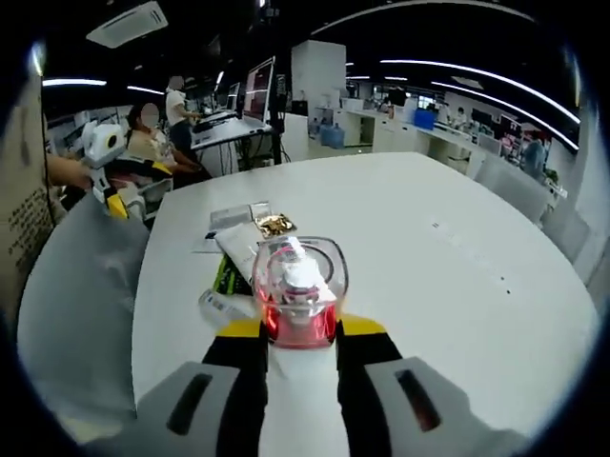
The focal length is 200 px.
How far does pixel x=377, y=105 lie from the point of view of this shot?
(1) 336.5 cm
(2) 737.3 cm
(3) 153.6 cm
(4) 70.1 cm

(1) 336.5 cm

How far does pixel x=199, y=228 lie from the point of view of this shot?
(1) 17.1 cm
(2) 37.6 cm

(2) 37.6 cm

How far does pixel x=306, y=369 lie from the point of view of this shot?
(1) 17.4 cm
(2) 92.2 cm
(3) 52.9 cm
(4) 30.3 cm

(1) 17.4 cm

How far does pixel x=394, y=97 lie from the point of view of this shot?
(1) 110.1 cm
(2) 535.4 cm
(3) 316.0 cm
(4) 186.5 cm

(3) 316.0 cm

